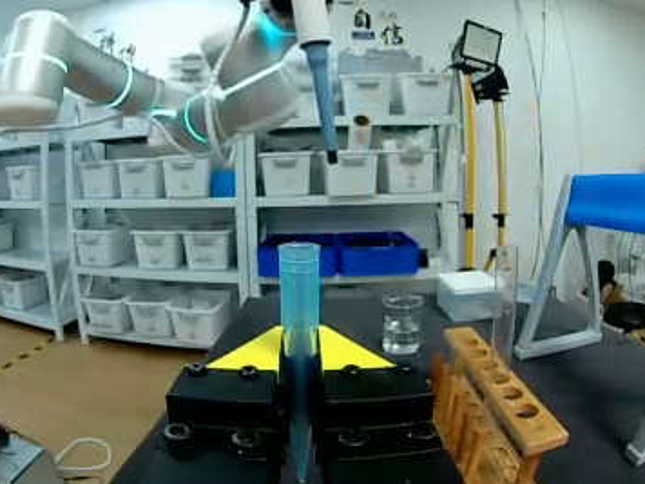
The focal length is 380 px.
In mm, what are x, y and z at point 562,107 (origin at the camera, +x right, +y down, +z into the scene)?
(1870, -959, 2390)

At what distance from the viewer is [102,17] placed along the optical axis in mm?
2355

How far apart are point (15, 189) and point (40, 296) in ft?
3.039

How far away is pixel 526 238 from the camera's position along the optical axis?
2.506m

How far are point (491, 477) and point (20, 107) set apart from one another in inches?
28.47

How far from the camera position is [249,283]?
207.5 cm

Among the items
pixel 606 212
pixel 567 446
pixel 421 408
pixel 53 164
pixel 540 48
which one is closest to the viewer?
pixel 421 408

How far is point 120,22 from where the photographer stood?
7.753ft

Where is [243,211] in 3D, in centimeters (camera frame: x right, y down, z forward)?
(-42.1, -16.2, 201.2)

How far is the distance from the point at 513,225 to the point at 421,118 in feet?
3.806

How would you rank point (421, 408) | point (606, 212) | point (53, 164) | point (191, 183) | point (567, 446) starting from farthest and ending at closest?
point (53, 164) → point (191, 183) → point (606, 212) → point (567, 446) → point (421, 408)

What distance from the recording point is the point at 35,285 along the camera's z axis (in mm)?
2387

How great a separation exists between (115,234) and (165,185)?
1.704ft

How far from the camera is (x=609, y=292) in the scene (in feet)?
6.132

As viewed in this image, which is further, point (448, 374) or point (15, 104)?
point (15, 104)

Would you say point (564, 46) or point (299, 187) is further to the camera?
point (564, 46)

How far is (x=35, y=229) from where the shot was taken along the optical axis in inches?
99.23

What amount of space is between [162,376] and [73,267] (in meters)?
0.925

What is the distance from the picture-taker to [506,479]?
25.4 centimetres

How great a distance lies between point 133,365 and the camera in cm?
197.7

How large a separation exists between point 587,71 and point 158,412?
3.711 metres

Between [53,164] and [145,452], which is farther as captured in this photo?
[53,164]

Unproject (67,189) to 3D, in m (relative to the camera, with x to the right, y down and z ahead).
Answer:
(-1.605, -0.287, 2.016)
